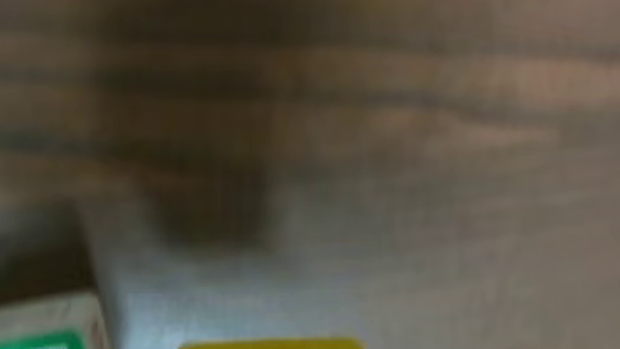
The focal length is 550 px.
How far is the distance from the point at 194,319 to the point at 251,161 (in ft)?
0.150

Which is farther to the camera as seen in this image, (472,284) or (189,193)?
(472,284)

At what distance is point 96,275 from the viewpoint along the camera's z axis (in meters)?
0.138

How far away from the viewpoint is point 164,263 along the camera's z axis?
5.61 inches

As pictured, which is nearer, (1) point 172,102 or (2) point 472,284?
(1) point 172,102

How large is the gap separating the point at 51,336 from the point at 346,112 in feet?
0.306

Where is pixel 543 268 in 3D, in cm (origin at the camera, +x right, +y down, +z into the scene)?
(7.0, 2.9, 17.1)

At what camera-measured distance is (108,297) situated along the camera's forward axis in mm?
139

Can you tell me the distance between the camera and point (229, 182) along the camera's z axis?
14.6cm

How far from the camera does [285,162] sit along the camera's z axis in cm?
15.0

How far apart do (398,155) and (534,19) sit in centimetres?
5.6

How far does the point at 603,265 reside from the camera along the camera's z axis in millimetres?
176

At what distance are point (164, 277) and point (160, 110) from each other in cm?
4.4

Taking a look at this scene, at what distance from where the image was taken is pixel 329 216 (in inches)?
6.03

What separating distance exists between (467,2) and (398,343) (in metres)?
0.099

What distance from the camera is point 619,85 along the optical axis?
0.571ft

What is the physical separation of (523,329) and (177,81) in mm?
126

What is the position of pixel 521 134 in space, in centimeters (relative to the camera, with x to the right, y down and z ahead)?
(6.1, -1.1, 16.7)

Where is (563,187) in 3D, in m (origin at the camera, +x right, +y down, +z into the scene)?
(0.076, 0.004, 0.171)

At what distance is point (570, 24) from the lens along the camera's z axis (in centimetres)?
16.9
